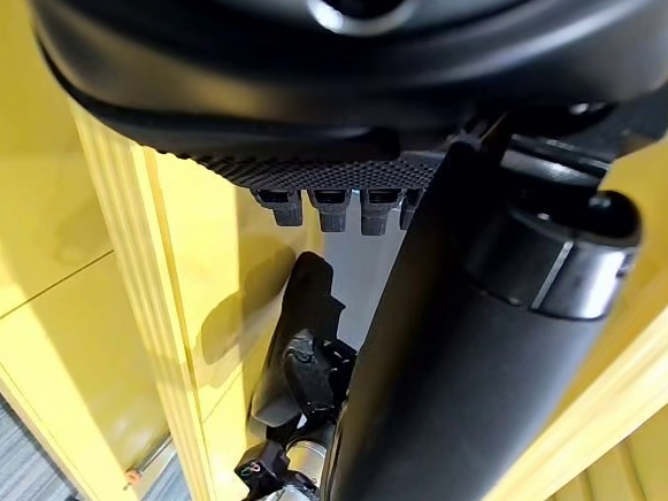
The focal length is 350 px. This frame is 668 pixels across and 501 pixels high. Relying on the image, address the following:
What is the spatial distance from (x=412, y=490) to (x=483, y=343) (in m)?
0.049

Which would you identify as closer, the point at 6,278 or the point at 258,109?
the point at 258,109

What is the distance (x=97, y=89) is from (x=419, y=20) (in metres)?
0.052

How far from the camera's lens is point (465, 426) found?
0.225 ft

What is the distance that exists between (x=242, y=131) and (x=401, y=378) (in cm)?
5.5

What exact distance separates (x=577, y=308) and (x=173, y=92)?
72mm

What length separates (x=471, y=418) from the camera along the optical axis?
0.220 ft

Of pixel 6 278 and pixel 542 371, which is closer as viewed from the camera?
pixel 542 371

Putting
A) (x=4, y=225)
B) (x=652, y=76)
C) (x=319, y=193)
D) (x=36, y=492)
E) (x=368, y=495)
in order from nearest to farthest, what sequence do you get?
(x=652, y=76)
(x=368, y=495)
(x=319, y=193)
(x=4, y=225)
(x=36, y=492)

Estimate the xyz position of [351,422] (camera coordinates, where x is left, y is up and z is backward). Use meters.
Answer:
(-0.004, -0.045, -0.090)

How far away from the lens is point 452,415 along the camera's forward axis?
0.068 metres

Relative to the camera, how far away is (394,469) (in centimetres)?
8.1

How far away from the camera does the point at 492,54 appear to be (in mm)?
44

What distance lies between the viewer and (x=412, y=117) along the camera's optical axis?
5.4 centimetres

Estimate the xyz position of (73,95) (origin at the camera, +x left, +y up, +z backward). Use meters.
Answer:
(0.046, 0.027, -0.066)

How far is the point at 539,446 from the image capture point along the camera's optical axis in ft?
0.995

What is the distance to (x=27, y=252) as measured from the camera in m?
0.617

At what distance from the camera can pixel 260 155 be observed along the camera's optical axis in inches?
2.83

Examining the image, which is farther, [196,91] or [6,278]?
[6,278]

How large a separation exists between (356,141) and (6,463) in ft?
3.816

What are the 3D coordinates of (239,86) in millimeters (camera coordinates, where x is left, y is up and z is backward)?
(14, 24, -53)

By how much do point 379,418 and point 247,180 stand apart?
0.068 meters

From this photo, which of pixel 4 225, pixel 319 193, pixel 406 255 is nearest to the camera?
pixel 406 255
